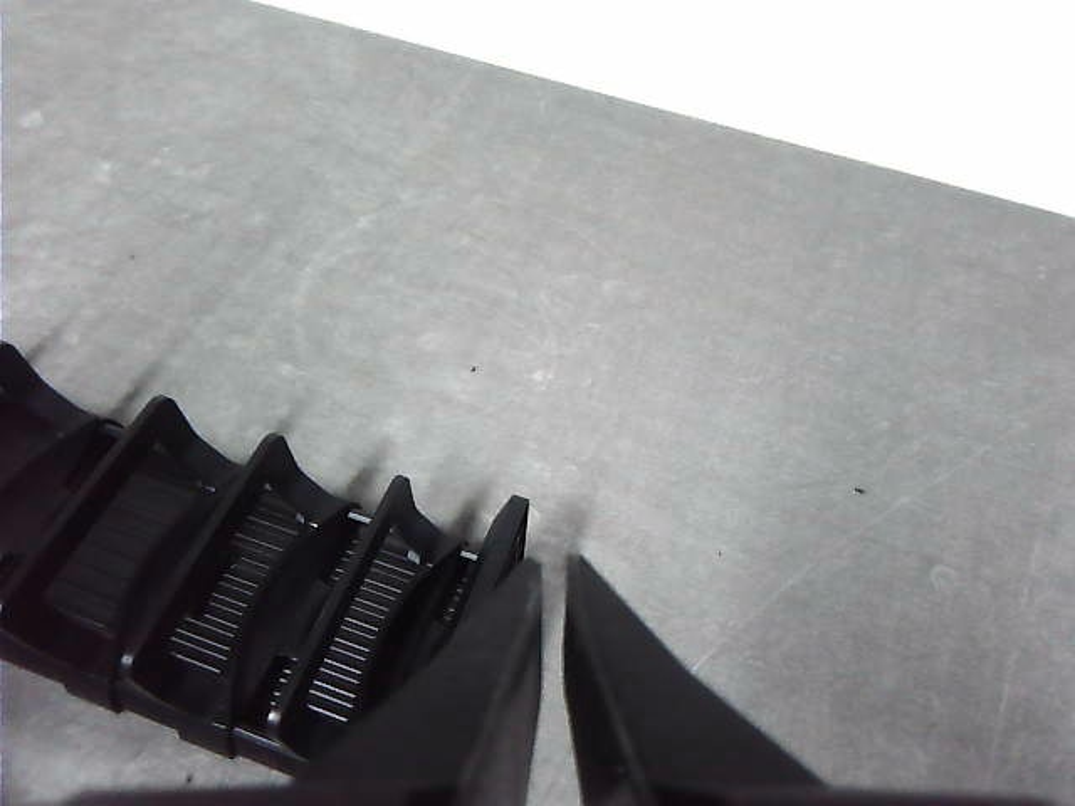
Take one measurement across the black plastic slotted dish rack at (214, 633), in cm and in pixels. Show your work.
Physical span ~ 12.2 cm
Opposite edges: (177, 729), (264, 438)
Span in pixels = sqrt((264 - 177)**2 + (729 - 438)**2) = 304 px
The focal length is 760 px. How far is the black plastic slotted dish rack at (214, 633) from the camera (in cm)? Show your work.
Distance from the camera = focal length * physical span / span in pixels = 760 * 12.2 / 304 = 30.5 cm
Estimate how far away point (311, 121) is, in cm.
55.7
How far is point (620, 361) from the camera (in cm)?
45.4
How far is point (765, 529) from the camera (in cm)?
39.8
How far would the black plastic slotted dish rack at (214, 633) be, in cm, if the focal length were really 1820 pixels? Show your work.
Distance from the camera = focal length * physical span / span in pixels = 1820 * 12.2 / 304 = 73.0 cm
